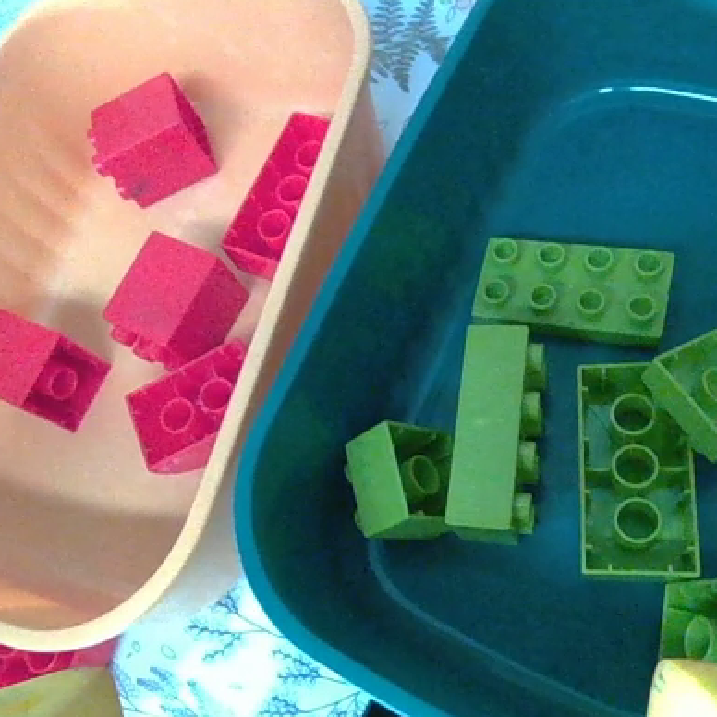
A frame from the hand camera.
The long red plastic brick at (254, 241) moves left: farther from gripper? Yep.
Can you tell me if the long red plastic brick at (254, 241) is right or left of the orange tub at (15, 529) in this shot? Right.
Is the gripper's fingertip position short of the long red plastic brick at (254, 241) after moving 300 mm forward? Nope.
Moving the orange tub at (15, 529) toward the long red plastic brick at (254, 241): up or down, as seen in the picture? Up.
